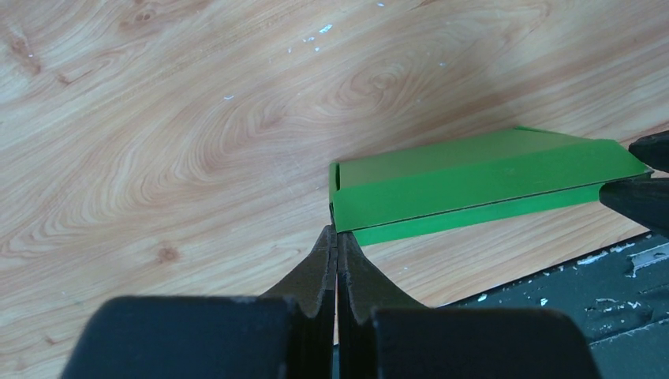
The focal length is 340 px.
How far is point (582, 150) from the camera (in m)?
0.141
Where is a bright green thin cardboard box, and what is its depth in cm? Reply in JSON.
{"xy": [517, 171], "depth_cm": 14.0}
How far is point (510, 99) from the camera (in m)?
0.222
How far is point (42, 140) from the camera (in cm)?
24.4
